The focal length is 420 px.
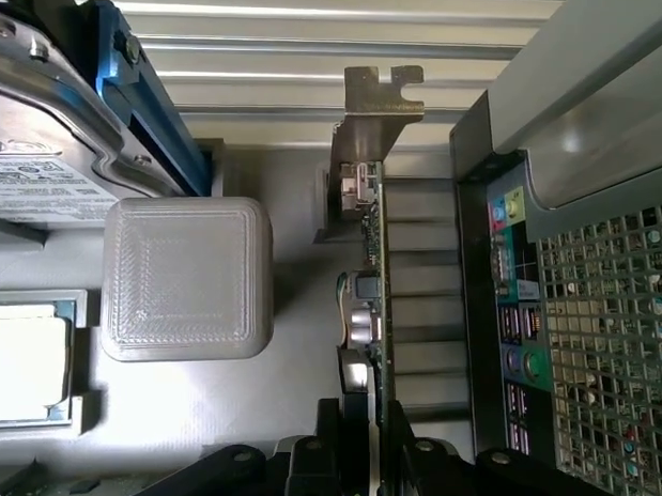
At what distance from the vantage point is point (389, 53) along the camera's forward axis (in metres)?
0.239

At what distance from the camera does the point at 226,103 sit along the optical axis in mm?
228

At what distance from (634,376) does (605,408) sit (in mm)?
18

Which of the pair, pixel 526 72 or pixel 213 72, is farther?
pixel 213 72

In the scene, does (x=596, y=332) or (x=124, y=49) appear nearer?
(x=124, y=49)

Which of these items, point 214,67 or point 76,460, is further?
point 214,67

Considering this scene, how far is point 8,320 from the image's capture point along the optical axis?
18.4 centimetres

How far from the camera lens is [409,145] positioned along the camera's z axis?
0.231m

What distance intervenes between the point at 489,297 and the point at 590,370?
0.066 metres

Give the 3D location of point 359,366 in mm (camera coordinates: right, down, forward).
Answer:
(9, 35, 126)

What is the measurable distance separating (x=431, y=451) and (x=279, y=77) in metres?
0.203

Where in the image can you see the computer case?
(584, 119)

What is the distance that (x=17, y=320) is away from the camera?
184 millimetres

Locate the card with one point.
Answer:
(373, 259)

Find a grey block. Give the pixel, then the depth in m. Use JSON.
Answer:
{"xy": [184, 276], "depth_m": 0.070}

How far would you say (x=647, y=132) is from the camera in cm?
11.7

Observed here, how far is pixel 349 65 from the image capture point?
9.31 inches

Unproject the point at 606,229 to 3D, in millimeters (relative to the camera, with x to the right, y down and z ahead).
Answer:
(88, -6, 134)

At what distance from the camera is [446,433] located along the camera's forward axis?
0.211 metres

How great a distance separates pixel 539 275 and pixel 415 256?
0.217 ft
